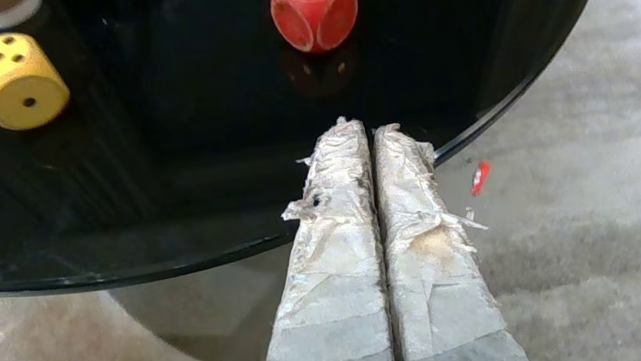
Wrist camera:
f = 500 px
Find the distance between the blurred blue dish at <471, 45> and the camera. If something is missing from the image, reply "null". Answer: null
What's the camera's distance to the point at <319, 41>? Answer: 37.0 centimetres
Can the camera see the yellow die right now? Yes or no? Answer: yes
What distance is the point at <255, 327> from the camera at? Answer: 70.4 centimetres
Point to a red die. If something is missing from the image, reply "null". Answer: <315, 7>
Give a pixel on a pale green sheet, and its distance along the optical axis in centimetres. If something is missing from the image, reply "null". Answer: null
